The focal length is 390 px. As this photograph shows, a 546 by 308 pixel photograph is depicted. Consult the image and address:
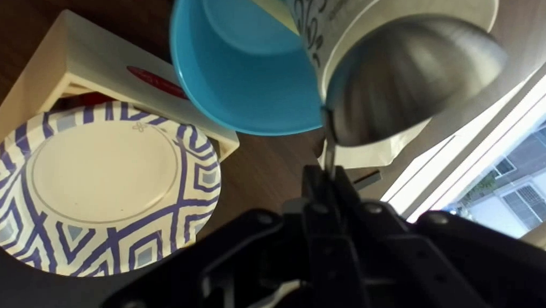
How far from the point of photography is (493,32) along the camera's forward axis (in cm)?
39.6

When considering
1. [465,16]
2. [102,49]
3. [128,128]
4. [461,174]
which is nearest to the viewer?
[465,16]

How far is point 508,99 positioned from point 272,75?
0.731 meters

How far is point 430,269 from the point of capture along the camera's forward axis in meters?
0.093

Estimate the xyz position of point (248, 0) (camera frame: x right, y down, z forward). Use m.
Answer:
(-0.017, -0.104, 0.266)

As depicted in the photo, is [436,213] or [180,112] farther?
[180,112]

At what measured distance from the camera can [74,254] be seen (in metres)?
0.272

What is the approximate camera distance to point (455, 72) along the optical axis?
0.128m

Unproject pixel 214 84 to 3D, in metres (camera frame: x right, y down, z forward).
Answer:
(-0.039, -0.046, 0.260)

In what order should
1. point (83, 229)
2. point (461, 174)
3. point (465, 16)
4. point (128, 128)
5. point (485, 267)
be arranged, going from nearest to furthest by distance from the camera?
point (485, 267), point (465, 16), point (128, 128), point (83, 229), point (461, 174)

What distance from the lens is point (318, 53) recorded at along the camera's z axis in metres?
0.181

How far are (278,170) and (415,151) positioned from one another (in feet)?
0.625

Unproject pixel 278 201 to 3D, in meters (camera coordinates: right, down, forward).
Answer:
(0.006, 0.062, 0.518)

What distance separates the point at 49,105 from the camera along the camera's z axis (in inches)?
8.09

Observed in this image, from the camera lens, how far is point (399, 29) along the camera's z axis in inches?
5.18

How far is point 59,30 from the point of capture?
0.730 feet

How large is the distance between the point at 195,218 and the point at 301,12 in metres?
0.164

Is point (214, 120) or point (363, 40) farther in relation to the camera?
point (214, 120)

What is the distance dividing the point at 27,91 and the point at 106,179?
7.8 cm

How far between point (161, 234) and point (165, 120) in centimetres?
10.5

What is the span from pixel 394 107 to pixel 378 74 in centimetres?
1.2

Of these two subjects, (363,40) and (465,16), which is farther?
(465,16)

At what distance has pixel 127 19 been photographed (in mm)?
251
